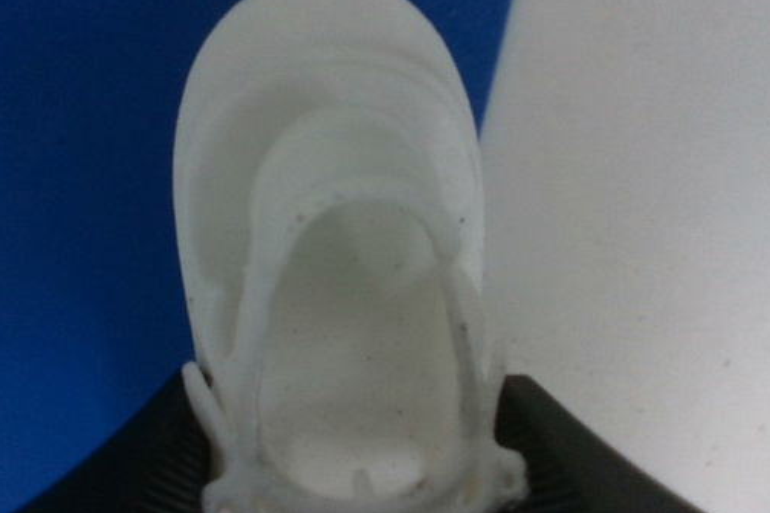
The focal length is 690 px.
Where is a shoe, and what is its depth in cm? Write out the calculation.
Pixel: (344, 374)
Edge pixels: (185, 283), (480, 240)
Size in the image = sqrt((480 - 185)^2 + (283 - 240)^2) = 298 px
True size ≈ 6.3 cm
Depth = focal length * true size / size in the image = 690 * 6.3 / 298 = 14.6 cm
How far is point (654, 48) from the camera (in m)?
0.131
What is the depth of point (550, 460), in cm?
9.3
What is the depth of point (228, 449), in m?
0.110
